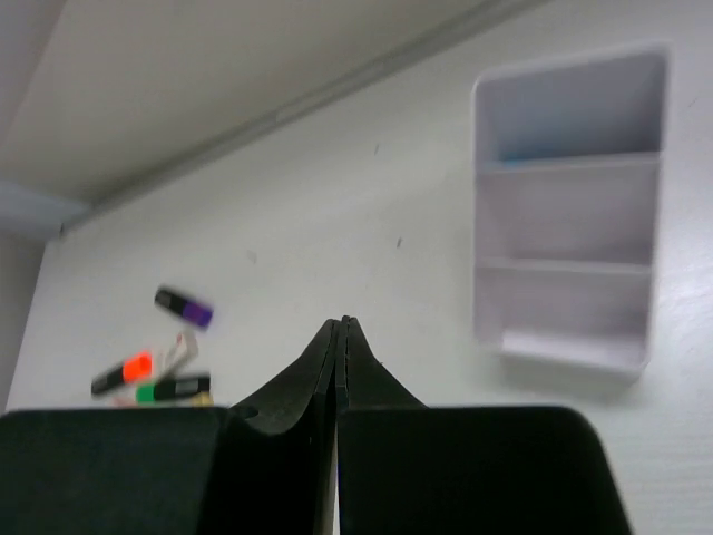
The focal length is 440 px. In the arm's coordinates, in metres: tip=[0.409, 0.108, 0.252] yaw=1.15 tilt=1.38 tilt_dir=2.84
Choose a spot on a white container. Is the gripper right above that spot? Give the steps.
White container: at (568, 256)
Where the gripper would land: (506, 414)
Gap right in the picture ≈ 0.066 m
Gap up in the picture ≈ 0.098 m
Picture right, in the arm's axes = (cos(yaw), sin(yaw)) = (cos(1.15), sin(1.15)) = (0.408, 0.913)
Picture up, in the arm's axes = (-sin(yaw), cos(yaw)) = (-0.913, 0.408)
Move = gap right × picture right + gap up × picture up = 0.066 × (0.408, 0.913) + 0.098 × (-0.913, 0.408) = (-0.063, 0.100) m
Goal = tip + move = (0.409, 0.108) + (-0.063, 0.100) = (0.346, 0.208) m
Distance to move = √((-0.063)² + 0.100²) = 0.118 m
Lined up (within 0.02 m)? 0.118 ≥ 0.02, so no
